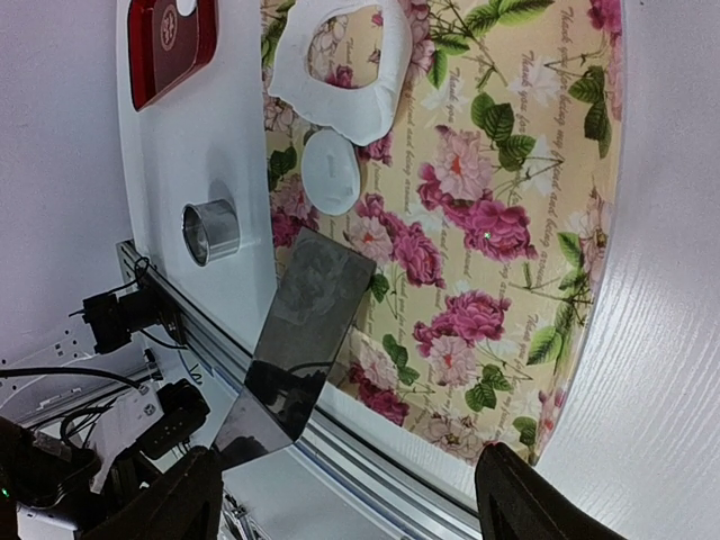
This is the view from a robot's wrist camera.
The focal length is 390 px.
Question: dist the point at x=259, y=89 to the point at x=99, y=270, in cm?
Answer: 59.8

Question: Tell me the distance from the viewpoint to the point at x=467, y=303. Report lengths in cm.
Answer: 19.0

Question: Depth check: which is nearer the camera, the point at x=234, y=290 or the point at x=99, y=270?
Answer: point at x=234, y=290

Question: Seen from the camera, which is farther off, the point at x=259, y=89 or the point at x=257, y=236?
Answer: point at x=257, y=236

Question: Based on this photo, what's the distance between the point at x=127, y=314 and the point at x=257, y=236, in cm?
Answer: 35.1

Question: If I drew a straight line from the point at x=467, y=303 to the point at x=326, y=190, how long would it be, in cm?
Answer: 10.7

